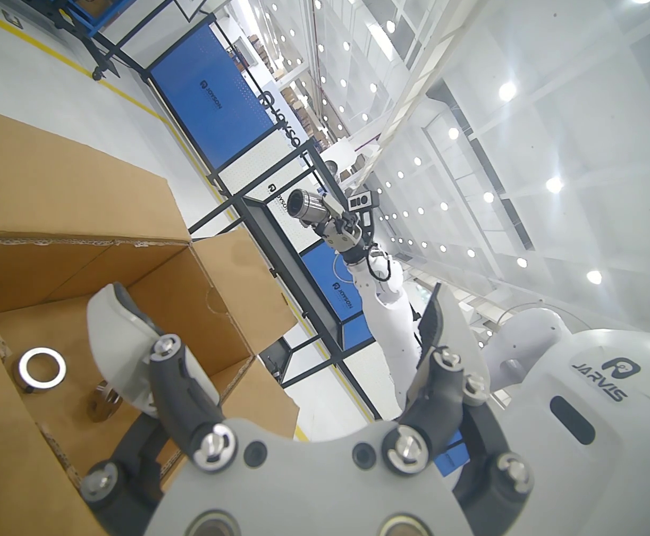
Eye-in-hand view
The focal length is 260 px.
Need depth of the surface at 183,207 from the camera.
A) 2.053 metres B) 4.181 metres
A
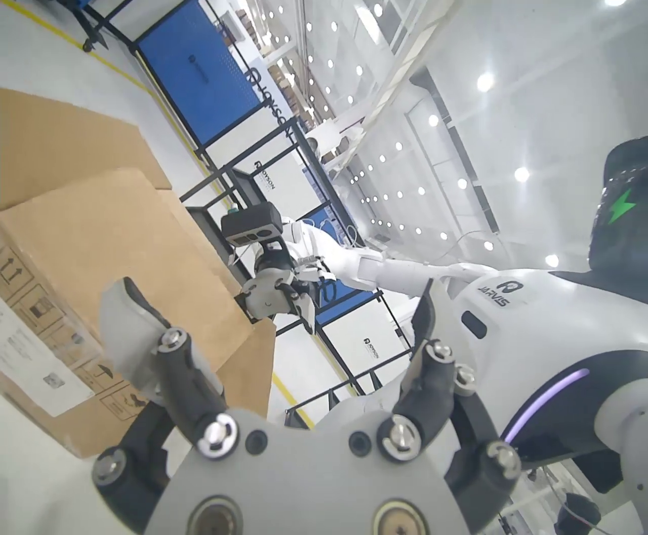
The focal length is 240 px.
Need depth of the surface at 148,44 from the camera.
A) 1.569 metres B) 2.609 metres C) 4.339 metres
B
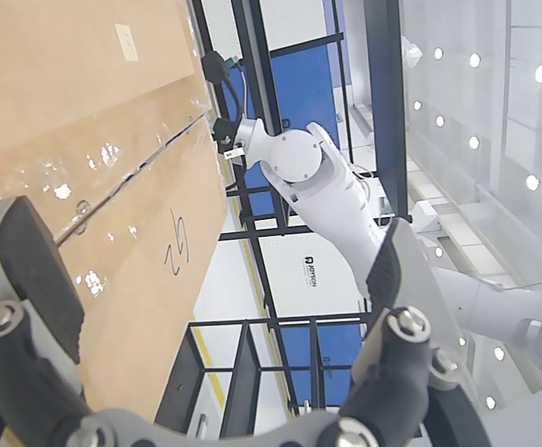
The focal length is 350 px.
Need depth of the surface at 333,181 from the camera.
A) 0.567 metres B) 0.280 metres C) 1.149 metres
A
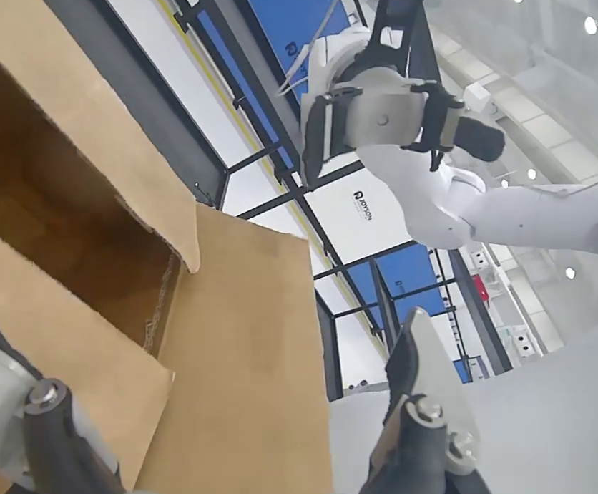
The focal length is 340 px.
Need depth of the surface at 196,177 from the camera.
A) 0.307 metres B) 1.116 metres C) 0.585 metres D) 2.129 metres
B
